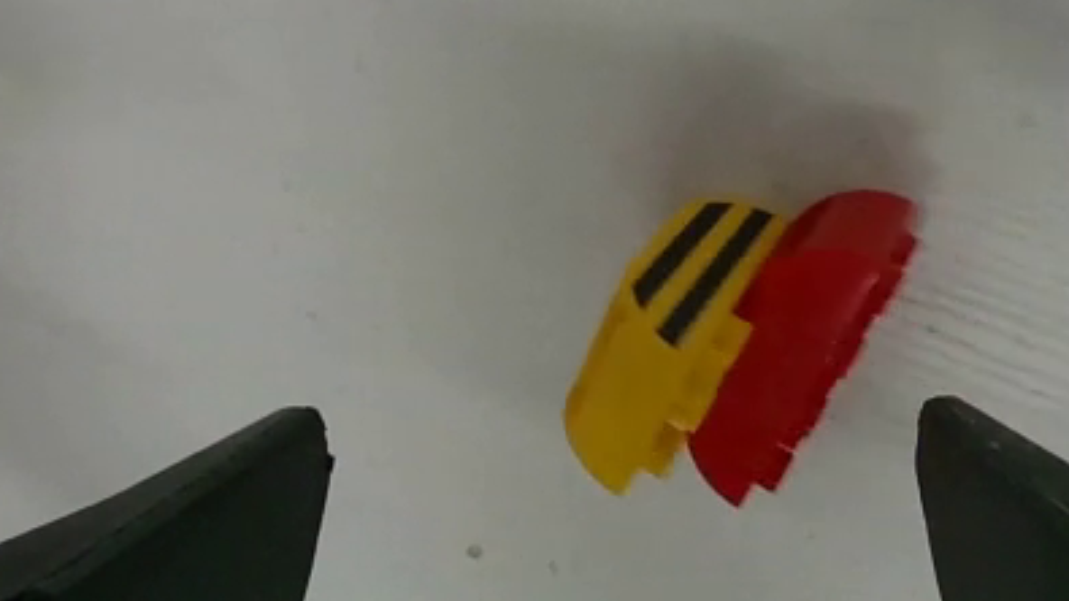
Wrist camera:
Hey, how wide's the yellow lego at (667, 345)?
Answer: About 2.2 centimeters.
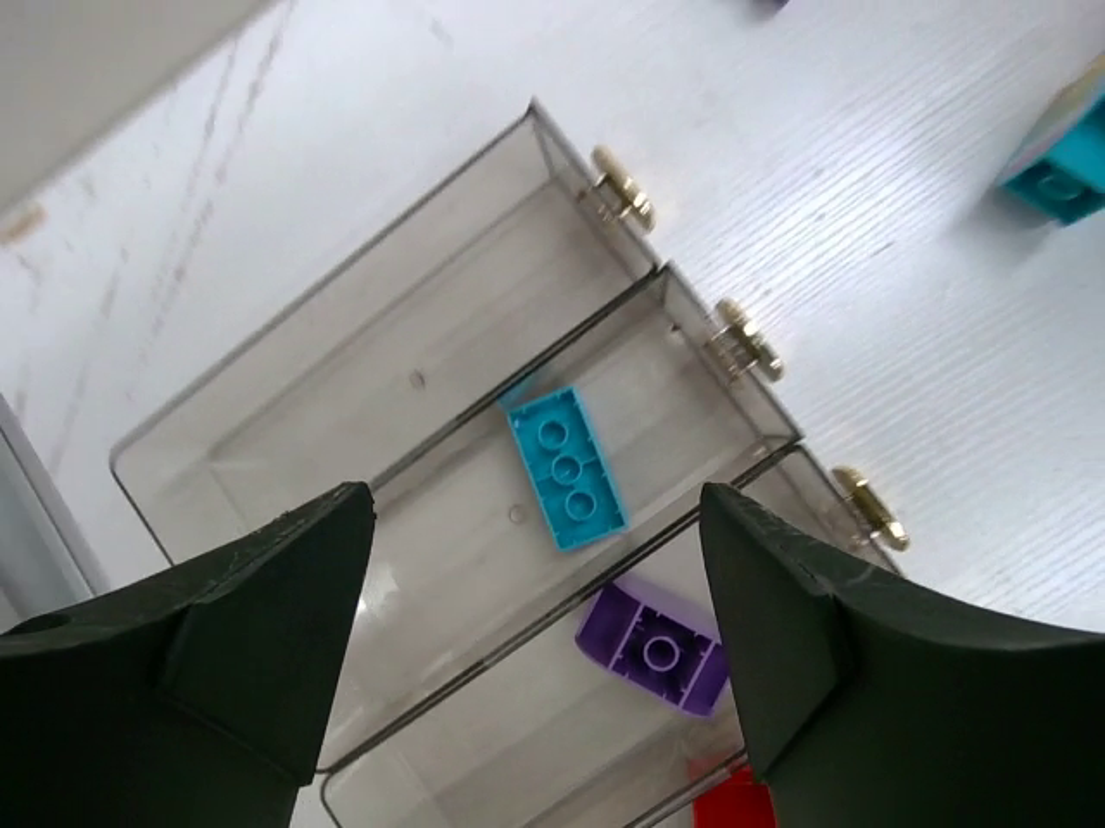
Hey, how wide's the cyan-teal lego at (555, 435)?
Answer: About 3.2 centimeters.
